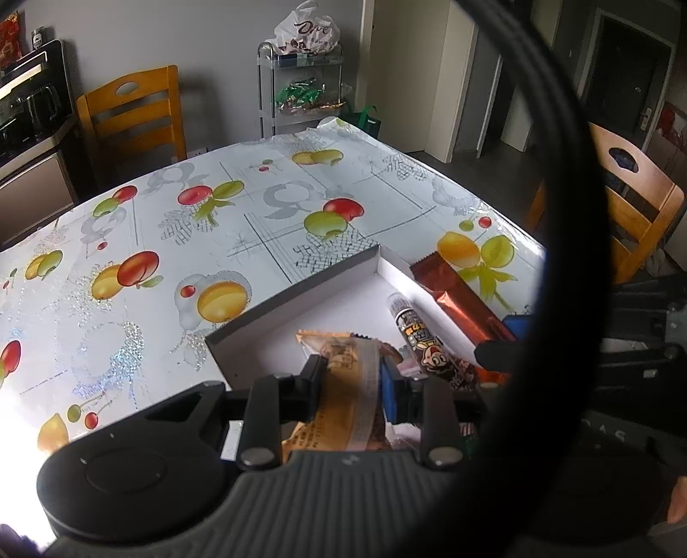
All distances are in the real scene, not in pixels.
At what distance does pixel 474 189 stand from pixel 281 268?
2024mm

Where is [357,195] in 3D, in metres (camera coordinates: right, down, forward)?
(0.013, -0.131, 0.450)

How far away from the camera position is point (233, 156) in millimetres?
524

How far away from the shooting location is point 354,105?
5.015ft

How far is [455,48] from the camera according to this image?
166.1 cm

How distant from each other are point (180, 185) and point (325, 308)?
35.3 cm

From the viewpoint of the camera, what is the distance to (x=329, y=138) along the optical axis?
0.576 metres

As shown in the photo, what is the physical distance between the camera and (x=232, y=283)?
1.064 feet

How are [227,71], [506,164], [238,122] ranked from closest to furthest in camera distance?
[227,71] → [238,122] → [506,164]

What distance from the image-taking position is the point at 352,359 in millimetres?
147

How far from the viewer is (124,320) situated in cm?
27.9

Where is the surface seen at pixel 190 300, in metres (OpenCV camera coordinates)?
(-0.166, 0.015, 0.306)

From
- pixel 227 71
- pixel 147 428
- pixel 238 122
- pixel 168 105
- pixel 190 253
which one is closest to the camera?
pixel 147 428

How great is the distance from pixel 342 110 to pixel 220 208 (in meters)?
1.192

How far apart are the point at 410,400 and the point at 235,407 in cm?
6.1

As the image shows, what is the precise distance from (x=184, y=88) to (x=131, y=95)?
0.250m

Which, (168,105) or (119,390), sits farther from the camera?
(168,105)

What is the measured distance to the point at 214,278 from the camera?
0.328 metres

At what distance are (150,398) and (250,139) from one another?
4.635 ft

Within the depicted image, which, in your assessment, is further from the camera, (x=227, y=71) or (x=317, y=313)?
(x=227, y=71)

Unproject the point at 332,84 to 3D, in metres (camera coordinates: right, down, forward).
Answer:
(-0.072, -0.906, 1.227)

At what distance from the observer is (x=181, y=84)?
995 millimetres
